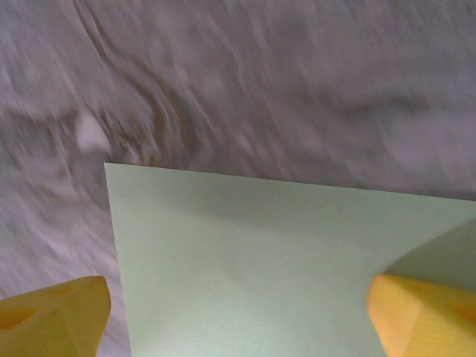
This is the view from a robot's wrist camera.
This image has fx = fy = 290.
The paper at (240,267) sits 114 millimetres from the camera.
